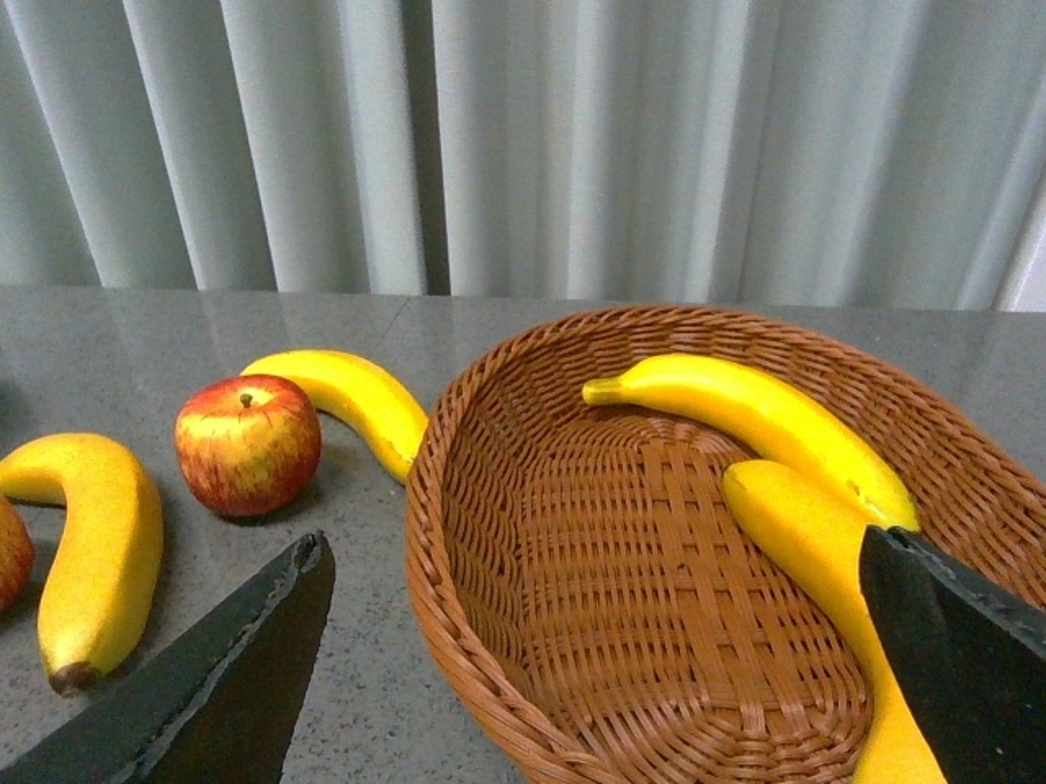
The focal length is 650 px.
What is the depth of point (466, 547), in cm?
27.5
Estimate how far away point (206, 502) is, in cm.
33.5
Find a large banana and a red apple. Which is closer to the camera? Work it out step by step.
Large banana: pixel (739, 399), depth ≈ 36.9 cm
Red apple: pixel (249, 440), depth ≈ 32.4 cm
Comparison: 32.4 < 36.9
Closer: red apple
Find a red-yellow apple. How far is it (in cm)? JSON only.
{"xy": [17, 546], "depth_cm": 29.6}
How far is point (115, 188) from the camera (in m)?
0.62
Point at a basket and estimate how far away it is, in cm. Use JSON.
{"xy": [605, 619], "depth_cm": 27.5}
